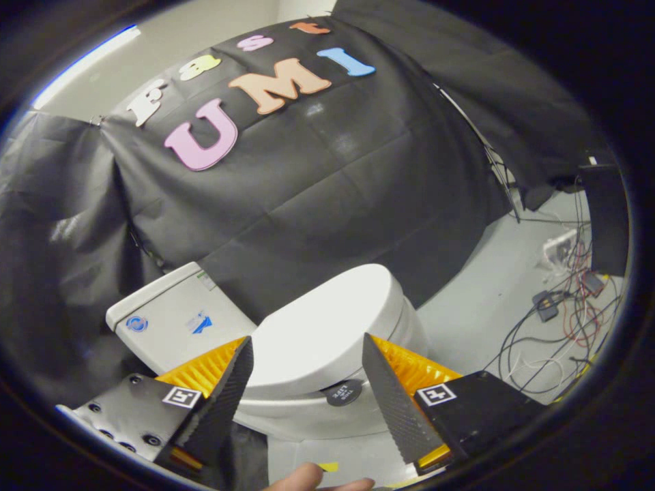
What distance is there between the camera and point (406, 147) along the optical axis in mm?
713

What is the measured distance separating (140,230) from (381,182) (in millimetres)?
995

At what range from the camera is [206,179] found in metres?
0.72

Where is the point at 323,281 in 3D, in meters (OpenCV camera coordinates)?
(-0.013, 0.150, 0.790)

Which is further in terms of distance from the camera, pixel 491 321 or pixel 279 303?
pixel 279 303

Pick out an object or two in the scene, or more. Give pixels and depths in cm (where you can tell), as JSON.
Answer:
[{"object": "white toilet lid", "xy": [323, 327]}, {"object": "tank", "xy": [178, 317], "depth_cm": 41.5}]

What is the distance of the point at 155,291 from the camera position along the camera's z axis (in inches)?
15.72

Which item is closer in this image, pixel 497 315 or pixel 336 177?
pixel 497 315

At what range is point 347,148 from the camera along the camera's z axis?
70.7 cm

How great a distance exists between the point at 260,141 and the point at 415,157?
1.845 ft

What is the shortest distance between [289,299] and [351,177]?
21.67 inches

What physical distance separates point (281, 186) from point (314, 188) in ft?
0.37

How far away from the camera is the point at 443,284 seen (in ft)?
2.71

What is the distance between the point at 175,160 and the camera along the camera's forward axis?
0.70m

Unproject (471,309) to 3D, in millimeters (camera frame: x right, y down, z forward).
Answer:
(484, 235, 606)

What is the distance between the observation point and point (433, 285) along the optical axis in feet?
2.69

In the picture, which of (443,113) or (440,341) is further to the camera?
(443,113)

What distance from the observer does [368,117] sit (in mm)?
689
